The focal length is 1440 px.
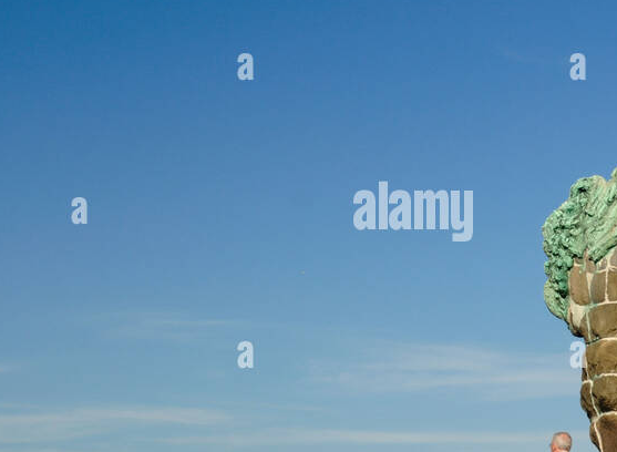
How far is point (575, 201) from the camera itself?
18.4m

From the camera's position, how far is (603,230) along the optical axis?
17723 millimetres

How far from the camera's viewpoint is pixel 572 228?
59.9 ft

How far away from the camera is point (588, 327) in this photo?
17.4 m

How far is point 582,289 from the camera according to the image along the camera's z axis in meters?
17.7

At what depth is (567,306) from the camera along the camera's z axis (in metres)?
18.2
